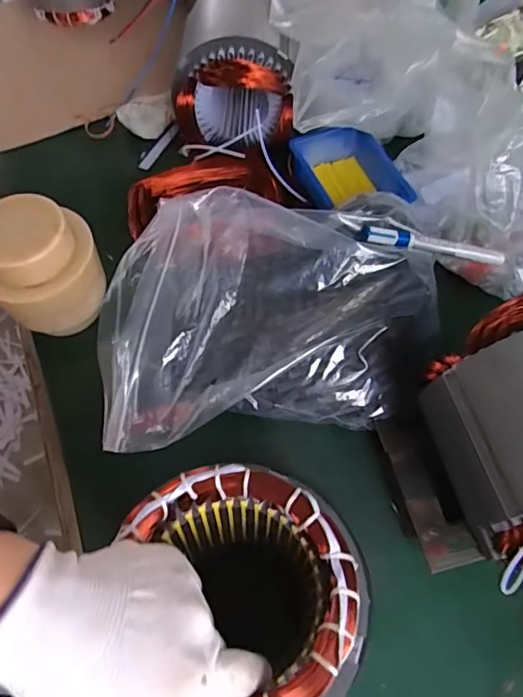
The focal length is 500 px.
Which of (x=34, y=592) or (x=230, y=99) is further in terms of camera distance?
(x=230, y=99)

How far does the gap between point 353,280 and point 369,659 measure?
32.2cm

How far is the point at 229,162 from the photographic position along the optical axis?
60.7 centimetres

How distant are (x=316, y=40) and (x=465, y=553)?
55.2cm

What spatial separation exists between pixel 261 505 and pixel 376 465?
203 millimetres

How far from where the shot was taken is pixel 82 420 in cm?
53.5

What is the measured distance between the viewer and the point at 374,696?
394 millimetres

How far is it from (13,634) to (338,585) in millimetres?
157

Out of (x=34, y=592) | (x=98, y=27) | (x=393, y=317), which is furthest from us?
(x=98, y=27)

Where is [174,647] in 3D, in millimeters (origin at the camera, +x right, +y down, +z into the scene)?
(-37, 128, 211)

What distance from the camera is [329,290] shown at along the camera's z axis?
450mm

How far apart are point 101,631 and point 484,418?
260 millimetres

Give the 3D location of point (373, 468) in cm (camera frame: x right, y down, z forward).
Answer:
(10.9, 11.7, 48.6)

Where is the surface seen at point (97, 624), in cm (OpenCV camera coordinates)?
(-7.0, 11.9, 21.1)

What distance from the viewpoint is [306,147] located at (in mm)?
624

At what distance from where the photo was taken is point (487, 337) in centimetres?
33.9

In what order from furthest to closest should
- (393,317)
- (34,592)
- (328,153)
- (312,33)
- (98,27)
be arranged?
(98,27) → (328,153) → (312,33) → (393,317) → (34,592)

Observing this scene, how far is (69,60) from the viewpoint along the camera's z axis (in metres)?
0.836

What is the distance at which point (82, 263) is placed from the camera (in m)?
0.480

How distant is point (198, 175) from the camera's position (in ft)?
1.974

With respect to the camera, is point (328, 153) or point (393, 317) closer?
point (393, 317)

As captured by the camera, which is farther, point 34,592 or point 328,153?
point 328,153

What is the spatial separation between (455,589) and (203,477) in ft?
0.875
